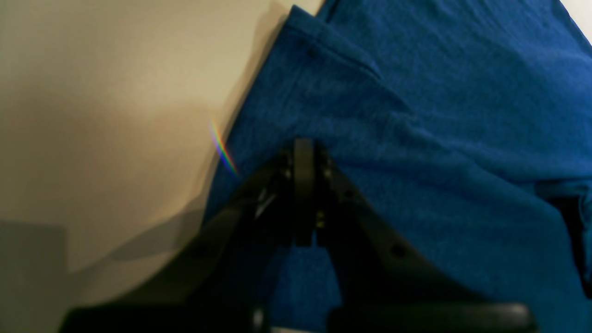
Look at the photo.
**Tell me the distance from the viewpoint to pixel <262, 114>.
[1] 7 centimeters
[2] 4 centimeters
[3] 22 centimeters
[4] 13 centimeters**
4

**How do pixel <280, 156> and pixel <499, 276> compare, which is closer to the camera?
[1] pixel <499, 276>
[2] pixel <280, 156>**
2

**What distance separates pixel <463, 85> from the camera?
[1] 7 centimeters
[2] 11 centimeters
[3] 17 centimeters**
3

